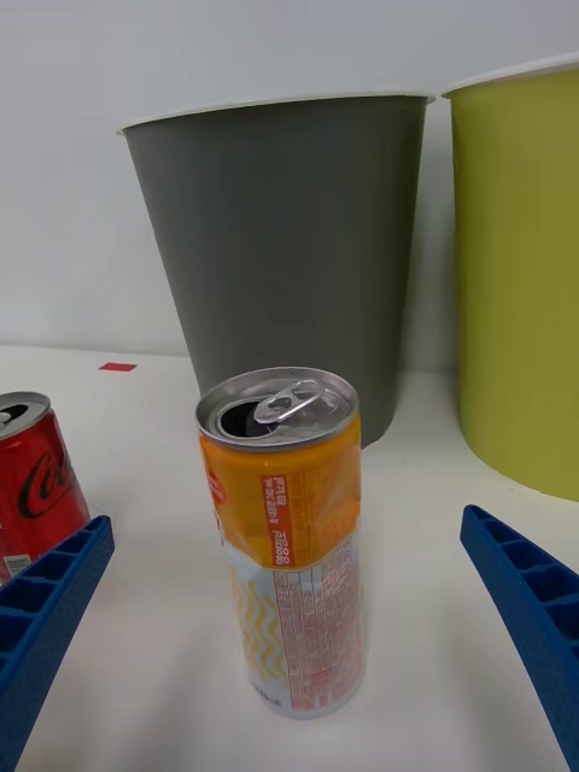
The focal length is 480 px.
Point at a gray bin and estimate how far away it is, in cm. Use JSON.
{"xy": [310, 234], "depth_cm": 26.2}
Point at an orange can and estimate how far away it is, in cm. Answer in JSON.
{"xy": [282, 467], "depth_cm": 13.0}
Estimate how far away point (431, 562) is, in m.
0.253
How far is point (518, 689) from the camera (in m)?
0.191
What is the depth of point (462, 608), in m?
0.226
